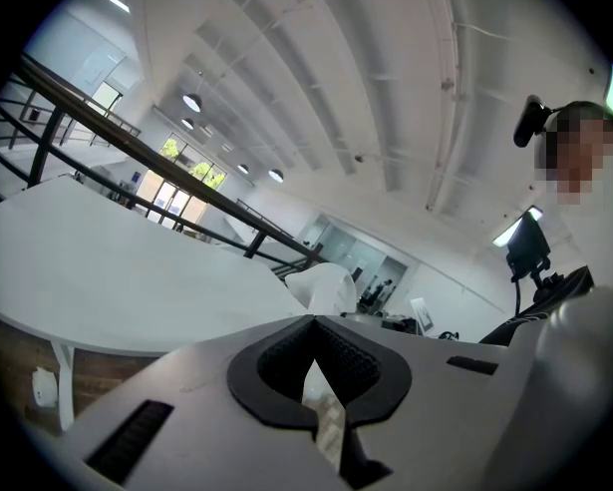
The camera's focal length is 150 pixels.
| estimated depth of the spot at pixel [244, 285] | 73 cm |
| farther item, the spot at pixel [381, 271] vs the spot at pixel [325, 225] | the spot at pixel [325, 225] |
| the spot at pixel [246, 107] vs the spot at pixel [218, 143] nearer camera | the spot at pixel [246, 107] |
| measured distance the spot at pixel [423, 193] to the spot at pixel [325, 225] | 441 cm |
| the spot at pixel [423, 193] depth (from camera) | 361 cm |
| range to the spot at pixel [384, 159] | 334 cm |
